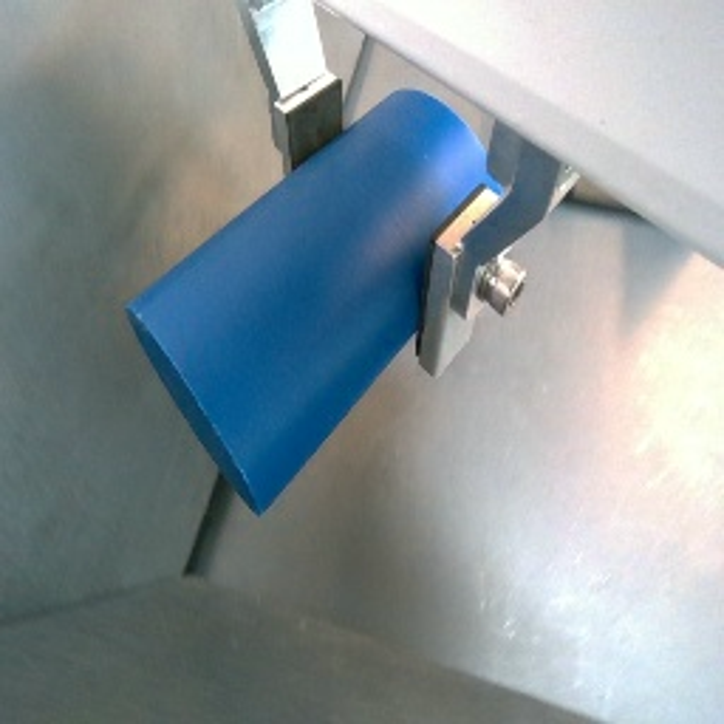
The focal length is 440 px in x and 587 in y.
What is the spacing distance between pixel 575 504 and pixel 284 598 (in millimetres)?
120

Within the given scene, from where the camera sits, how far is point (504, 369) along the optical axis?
0.21 meters

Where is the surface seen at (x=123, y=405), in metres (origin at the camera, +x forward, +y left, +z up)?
(0.157, 0.082, -0.012)

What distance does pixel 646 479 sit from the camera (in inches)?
7.28

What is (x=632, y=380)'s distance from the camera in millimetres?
207

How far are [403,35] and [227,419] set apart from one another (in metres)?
0.07

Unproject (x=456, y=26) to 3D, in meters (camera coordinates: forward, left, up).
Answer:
(0.069, -0.016, 0.040)

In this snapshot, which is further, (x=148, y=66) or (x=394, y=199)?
(x=148, y=66)

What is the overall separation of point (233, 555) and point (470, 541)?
0.306 ft

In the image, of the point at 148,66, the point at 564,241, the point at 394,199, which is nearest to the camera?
the point at 394,199

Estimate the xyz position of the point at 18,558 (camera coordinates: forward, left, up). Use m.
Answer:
(0.127, 0.098, -0.043)

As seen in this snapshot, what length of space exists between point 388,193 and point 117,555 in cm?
12.5

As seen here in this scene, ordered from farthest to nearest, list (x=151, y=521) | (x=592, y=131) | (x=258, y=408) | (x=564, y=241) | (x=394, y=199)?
1. (x=564, y=241)
2. (x=151, y=521)
3. (x=394, y=199)
4. (x=258, y=408)
5. (x=592, y=131)

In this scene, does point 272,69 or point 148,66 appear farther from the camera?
point 148,66

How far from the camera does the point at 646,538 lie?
0.17 metres

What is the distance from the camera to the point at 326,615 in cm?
16.2

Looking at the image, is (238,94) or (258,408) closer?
(258,408)

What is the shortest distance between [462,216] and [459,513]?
3.76 inches

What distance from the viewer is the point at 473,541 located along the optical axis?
0.571 ft

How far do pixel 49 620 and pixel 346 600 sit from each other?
0.307 feet

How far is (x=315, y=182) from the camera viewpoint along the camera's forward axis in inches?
5.31

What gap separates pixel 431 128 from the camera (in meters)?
0.15

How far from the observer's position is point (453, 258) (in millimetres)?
116
